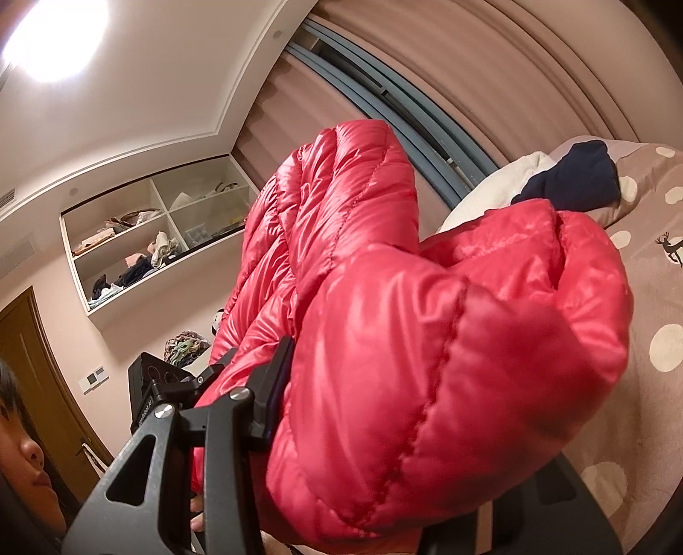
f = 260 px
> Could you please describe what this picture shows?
A black gripper holds a puffy, quilted red item in a bedroom, with a spotted bedspread on the right, open wall shelves holding clothes, and part of a person's face at the left edge.
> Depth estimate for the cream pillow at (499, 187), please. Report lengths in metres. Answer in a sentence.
The cream pillow at (499, 187) sits about 0.67 m away.
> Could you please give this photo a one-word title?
Bedroom
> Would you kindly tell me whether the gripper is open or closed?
The gripper appears to be partly open, with its jaws around a puffy red item.
